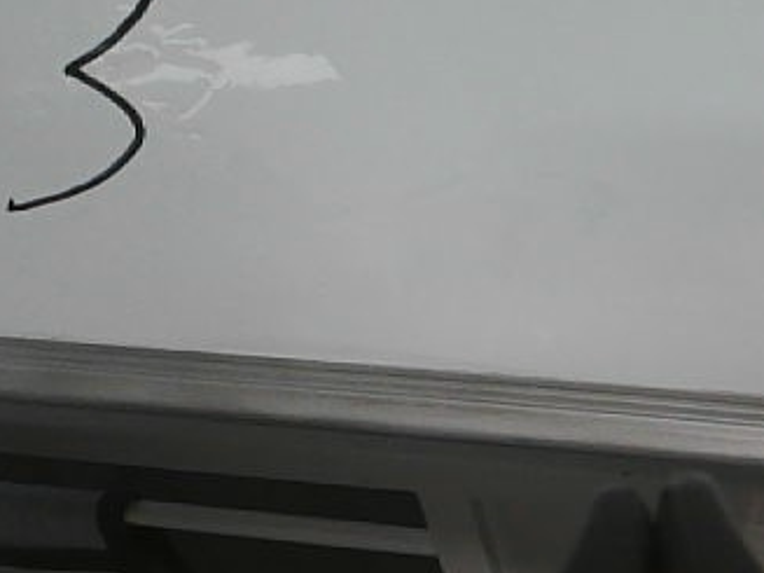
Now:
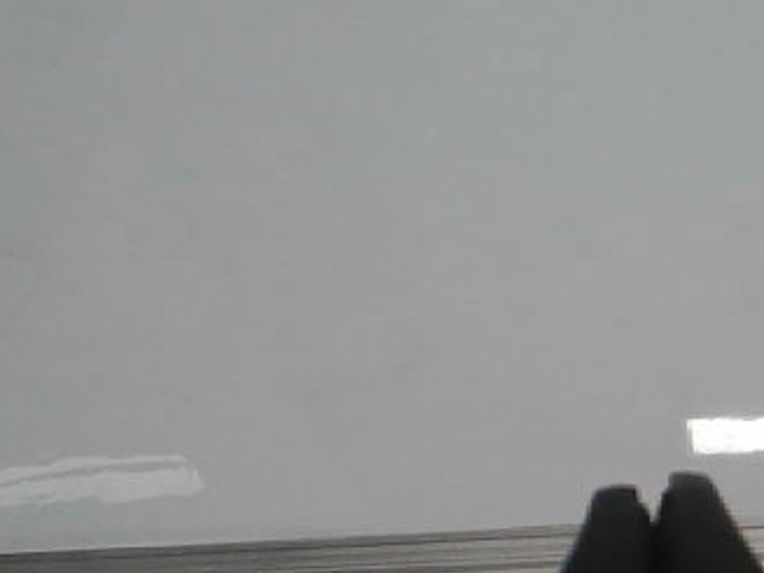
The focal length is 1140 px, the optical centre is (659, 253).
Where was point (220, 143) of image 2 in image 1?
out of view
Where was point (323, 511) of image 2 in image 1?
[509, 348]
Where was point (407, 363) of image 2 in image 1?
[594, 210]
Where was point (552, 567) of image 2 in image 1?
[737, 431]
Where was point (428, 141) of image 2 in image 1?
out of view
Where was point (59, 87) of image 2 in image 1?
out of view
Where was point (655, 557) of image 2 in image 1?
on the gripper
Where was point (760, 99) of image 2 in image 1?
out of view
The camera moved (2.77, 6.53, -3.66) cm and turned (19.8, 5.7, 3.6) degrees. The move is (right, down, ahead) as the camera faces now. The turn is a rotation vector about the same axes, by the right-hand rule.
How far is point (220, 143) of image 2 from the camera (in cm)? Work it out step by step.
Same point in image 1: out of view, so can't triangulate
Depth ≈ 35.7 cm
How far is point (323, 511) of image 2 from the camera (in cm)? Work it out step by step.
Same point in image 1: (509, 348)
Lens distortion: small
Without the rotation = (509, 348) rotated by (-19.8, -5.7, -3.6) degrees = (390, 795)
Shift in y = 795 - 511 = 284 px
Pixels from centre = 795 - 253 = 542 px
Depth = (focal length × move down - pixels from centre × move ahead) / shift = (1140 × 6.53 - 542 × (-3.66)) / 284 = (7444.2 - (-1983.72)) / 284 = 9427.92 / 284 = 33.2 cm
